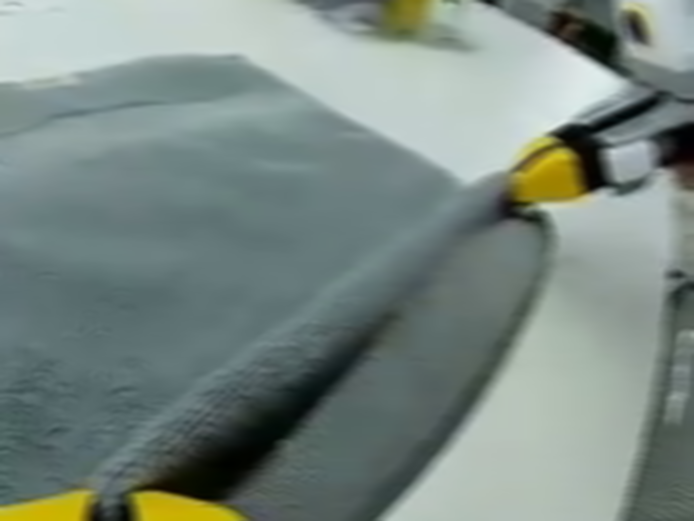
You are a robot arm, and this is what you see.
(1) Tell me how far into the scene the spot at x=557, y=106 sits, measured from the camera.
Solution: 76.7 centimetres
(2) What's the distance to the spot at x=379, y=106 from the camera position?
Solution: 47.2 centimetres
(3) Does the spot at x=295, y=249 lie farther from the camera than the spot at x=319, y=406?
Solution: yep
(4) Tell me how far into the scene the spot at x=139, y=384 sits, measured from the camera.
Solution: 16.9 centimetres
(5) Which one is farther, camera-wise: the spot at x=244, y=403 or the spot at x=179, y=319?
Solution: the spot at x=179, y=319
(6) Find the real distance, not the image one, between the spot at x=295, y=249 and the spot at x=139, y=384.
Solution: 10.9 centimetres
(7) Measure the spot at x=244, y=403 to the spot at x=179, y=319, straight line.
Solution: 6.5 centimetres
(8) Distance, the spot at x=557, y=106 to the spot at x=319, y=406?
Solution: 71.9 centimetres
